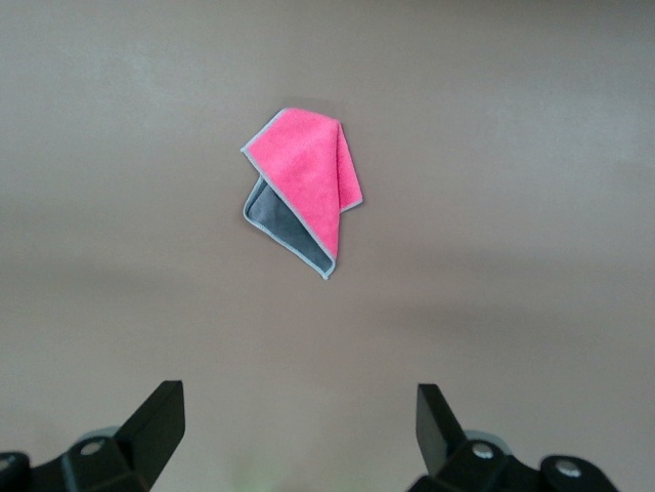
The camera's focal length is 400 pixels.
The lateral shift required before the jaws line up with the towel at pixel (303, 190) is 2 centimetres left.
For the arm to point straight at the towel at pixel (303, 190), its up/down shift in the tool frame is 9 centimetres up.
